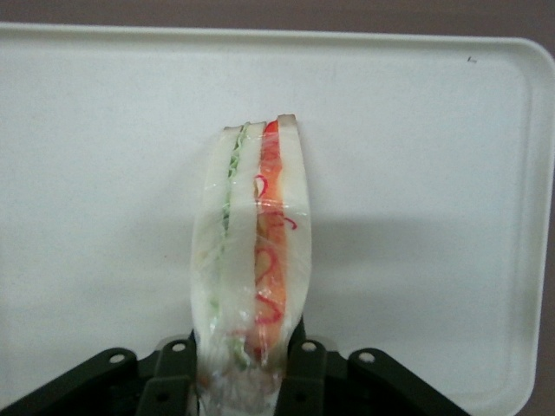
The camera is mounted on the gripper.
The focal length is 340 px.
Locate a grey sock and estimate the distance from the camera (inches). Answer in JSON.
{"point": null, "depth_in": null}
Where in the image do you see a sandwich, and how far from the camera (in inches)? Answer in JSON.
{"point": [251, 251], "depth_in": 5.0}
